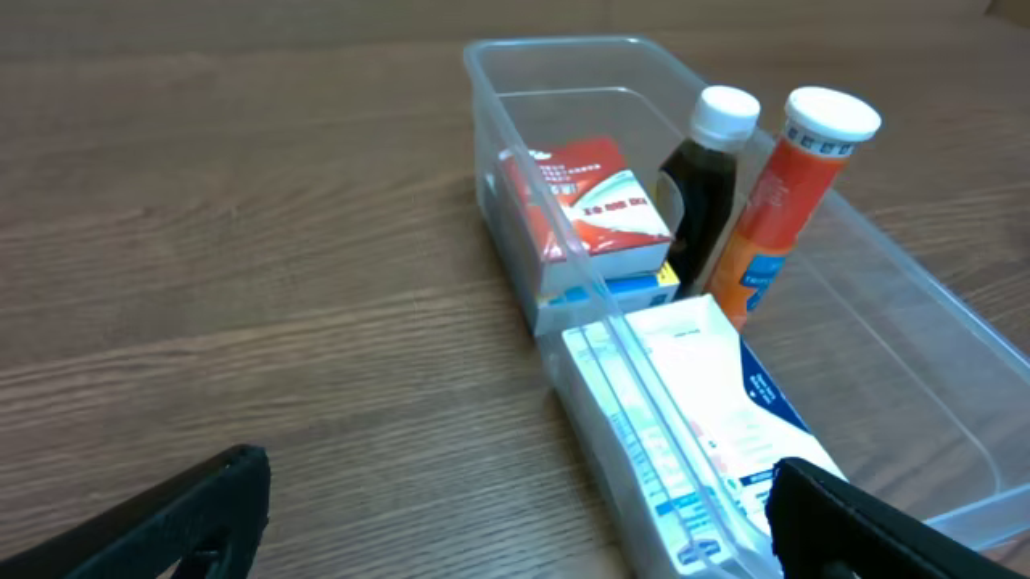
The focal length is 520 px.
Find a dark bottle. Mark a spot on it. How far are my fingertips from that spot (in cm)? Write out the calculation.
Where the fingertips would meet: pixel (512, 476), depth: about 9.5 cm
Dark bottle: pixel (696, 185), depth: about 26.9 cm
Forward = object depth - fingertip depth = 26.9 - 9.5 = 17.4 cm
Right of the fingertips: about 9.3 cm
Down from the fingertips: about -8.8 cm
Straight-line distance = sqrt(forward^2 + right^2 + down^2) = sqrt(17.4^2 + 9.3^2 + (-8.8)^2) = 21.6 cm
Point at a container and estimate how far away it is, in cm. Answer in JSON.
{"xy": [910, 439], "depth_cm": 26.3}
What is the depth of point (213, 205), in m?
0.345
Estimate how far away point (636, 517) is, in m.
0.197
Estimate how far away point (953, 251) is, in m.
0.377
